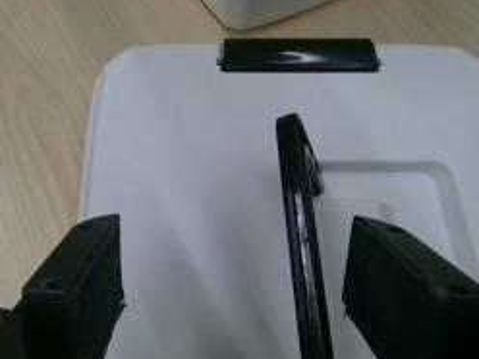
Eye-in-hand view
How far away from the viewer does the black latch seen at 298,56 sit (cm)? 18.4 centimetres
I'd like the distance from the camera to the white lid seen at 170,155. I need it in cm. 16.8 centimetres
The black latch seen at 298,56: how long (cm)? 6.9 centimetres
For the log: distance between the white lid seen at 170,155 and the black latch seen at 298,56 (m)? 0.073 metres
